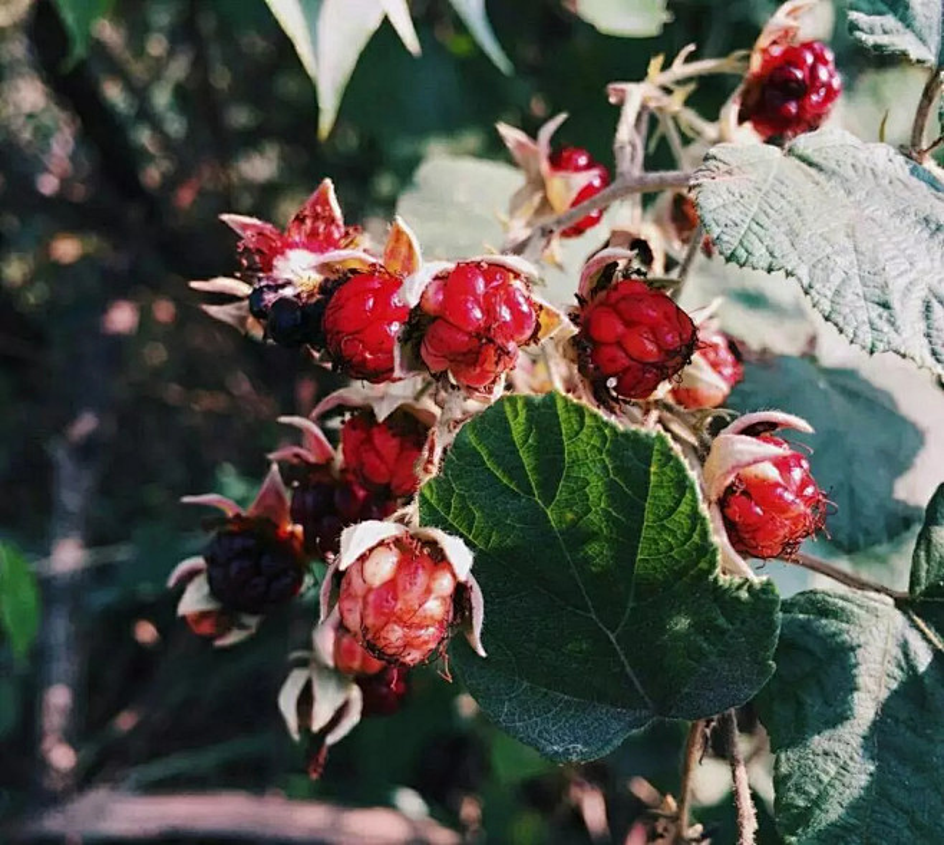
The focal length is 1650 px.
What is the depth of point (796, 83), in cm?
20.8
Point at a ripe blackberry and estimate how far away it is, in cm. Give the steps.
Location: (791, 89)
Edge pixels: (753, 125), (831, 52)
Size in pixels = √((831 - 753)² + (125 - 52)²) = 107 px
Physical size ≈ 1.4 cm
Distance from the camera = focal length × physical size / size in pixels = 1650 × 1.4 / 107 = 21.6 cm
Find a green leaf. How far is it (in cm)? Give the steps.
Location: (593, 578)
Edge pixels: (487, 412), (682, 716)
Size in pixels = √((682 - 487)² + (716 - 412)²) = 361 px
Physical size ≈ 3.8 cm
Distance from the camera = focal length × physical size / size in pixels = 1650 × 3.8 / 361 = 17.4 cm
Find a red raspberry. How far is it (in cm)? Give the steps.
Location: (399, 600)
Edge pixels: (396, 663), (402, 537)
Size in pixels = √((402 - 396)² + (663 - 537)²) = 126 px
Physical size ≈ 1.3 cm
Distance from the camera = focal length × physical size / size in pixels = 1650 × 1.3 / 126 = 17.0 cm
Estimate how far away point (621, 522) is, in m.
0.168
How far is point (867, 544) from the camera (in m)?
0.221
